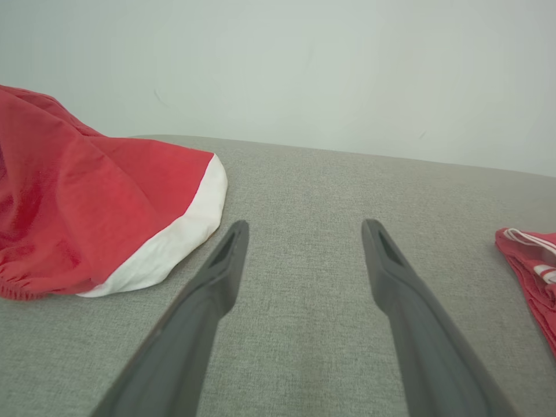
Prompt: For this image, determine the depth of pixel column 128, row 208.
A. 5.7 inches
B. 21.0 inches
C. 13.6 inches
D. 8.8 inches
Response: D. 8.8 inches

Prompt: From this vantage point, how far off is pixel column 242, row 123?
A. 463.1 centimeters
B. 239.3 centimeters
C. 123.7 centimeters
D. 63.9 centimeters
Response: D. 63.9 centimeters

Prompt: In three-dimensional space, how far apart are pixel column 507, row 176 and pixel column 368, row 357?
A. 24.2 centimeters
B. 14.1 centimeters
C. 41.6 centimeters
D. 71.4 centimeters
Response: C. 41.6 centimeters

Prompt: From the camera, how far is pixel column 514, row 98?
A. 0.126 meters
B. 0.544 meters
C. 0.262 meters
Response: B. 0.544 meters

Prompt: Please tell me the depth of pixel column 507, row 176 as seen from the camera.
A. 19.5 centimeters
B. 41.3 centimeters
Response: B. 41.3 centimeters

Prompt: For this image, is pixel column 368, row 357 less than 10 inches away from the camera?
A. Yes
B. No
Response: A. Yes

